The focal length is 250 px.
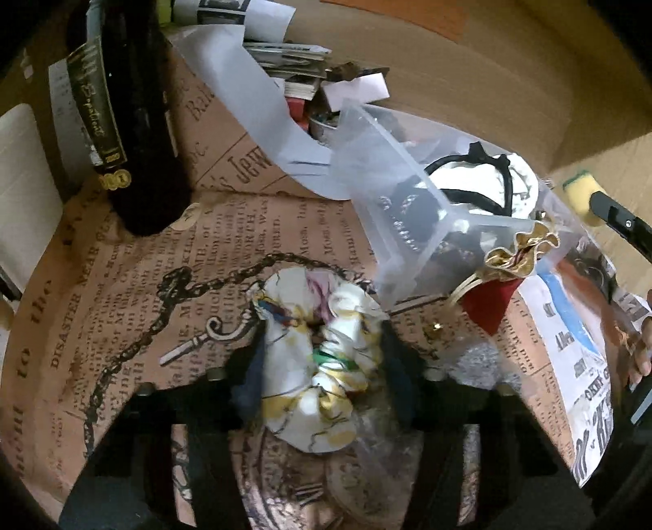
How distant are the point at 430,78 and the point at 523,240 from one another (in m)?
0.303

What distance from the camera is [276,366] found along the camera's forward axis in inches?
4.10

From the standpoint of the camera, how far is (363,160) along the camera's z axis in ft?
0.547

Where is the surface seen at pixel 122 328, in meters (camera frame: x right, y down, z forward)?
(-0.119, 0.039, 0.107)

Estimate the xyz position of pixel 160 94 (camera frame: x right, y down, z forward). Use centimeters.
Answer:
(-11.4, -11.7, 11.5)

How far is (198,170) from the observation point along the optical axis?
180 mm

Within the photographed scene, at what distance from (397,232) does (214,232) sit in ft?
0.410

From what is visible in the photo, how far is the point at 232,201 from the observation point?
186mm

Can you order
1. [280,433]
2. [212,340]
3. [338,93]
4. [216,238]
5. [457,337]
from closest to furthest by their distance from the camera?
1. [280,433]
2. [212,340]
3. [457,337]
4. [216,238]
5. [338,93]

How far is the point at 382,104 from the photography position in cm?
30.5

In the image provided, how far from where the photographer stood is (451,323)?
0.150 metres

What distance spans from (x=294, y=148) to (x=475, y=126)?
1.046 ft

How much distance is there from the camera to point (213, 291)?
0.136m

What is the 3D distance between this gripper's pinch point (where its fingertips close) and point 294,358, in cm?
2.8

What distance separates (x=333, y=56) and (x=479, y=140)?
21.7cm

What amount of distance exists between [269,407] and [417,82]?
0.403 metres

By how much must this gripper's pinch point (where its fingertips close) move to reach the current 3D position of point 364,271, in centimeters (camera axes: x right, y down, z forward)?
(2.7, -2.9, 3.8)

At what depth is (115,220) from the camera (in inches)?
6.43

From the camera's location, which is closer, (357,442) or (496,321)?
(357,442)

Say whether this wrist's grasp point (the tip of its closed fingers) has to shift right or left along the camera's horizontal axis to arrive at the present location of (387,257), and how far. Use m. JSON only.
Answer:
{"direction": "right", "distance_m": 0.037}

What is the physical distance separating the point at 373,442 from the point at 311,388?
0.042m

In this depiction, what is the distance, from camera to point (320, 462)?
8.4 centimetres

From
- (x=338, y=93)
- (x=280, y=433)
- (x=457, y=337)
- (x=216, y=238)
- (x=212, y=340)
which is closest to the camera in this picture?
(x=280, y=433)

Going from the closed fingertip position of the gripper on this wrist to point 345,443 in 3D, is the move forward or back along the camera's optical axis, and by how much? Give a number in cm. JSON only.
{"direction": "back", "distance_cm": 4.0}

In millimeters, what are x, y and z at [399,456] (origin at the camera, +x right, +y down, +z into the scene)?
(35, 92, 89)

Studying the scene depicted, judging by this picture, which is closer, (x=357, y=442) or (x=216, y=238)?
(x=357, y=442)

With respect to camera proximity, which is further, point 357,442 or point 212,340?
point 212,340
